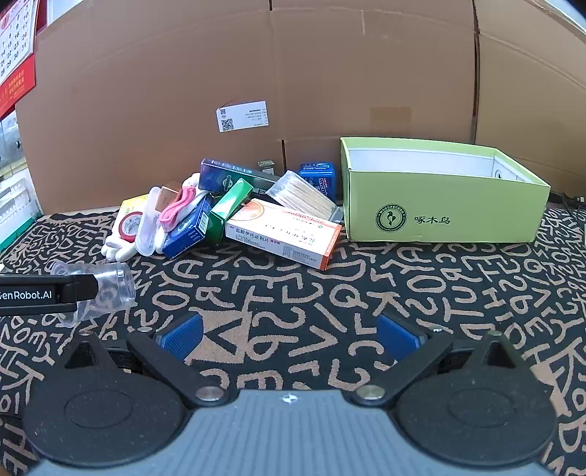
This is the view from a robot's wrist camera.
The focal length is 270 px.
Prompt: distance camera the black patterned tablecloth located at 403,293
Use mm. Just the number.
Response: 236

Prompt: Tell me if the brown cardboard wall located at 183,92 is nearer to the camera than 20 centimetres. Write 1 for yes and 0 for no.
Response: 0

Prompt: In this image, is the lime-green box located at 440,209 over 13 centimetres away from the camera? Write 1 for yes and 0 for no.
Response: 1

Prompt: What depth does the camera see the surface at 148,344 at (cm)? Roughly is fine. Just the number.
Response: 7

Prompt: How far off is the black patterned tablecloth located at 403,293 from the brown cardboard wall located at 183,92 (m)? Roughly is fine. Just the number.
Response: 0.42

